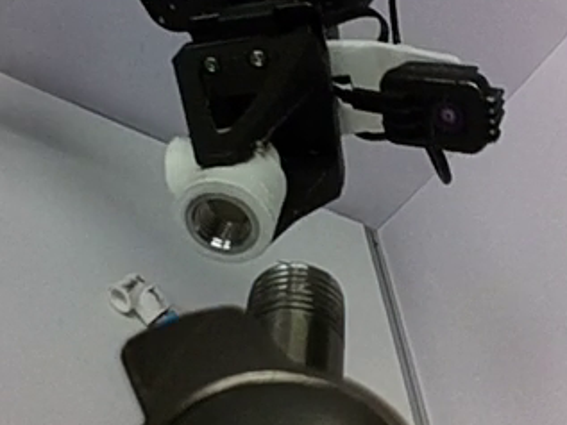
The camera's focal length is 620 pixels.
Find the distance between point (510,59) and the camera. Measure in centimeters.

88.4

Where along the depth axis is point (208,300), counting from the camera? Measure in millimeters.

739

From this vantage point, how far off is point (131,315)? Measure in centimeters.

65.4

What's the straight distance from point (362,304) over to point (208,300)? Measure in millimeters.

274

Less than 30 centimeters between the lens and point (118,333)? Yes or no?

no

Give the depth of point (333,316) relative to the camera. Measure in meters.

0.117

